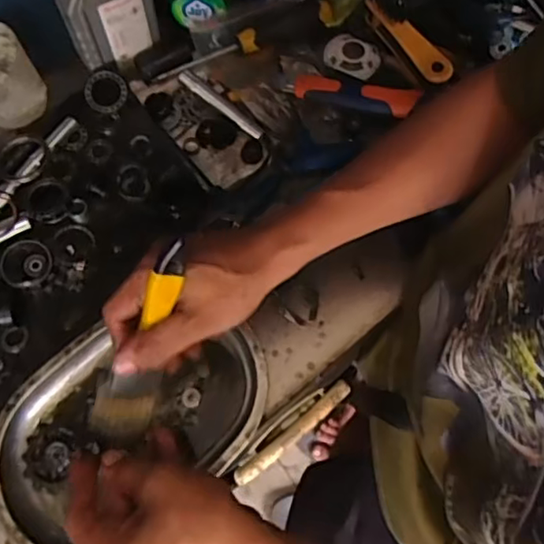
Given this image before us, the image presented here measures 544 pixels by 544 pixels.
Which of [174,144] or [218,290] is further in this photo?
[174,144]

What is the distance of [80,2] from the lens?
47.8cm

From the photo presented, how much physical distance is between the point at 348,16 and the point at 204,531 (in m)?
0.498

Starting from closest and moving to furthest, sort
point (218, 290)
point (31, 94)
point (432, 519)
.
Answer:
point (218, 290) < point (432, 519) < point (31, 94)

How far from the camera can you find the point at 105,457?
45.4 centimetres

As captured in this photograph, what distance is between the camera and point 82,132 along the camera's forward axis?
59.0cm

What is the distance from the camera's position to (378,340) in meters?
0.562

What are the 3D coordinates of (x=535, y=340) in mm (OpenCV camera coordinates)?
(127, 30, 285)

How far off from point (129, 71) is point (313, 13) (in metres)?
0.209

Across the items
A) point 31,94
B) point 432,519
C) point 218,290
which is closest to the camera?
point 218,290

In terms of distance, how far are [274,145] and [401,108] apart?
13.5 cm

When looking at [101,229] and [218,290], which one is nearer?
[218,290]

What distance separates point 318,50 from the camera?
0.618 m

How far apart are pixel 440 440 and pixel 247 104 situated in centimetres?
35.3

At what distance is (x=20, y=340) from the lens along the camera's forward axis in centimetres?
54.5

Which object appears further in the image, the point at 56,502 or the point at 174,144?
the point at 174,144

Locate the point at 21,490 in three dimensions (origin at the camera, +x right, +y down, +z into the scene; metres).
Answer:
(-0.190, 0.159, 0.508)

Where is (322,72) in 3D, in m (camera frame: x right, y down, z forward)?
(0.055, -0.218, 0.605)

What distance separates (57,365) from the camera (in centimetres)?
51.6

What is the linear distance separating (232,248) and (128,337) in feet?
0.311

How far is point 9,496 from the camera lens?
1.652ft

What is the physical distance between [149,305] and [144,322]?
0.043 ft

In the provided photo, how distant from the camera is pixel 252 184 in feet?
1.913
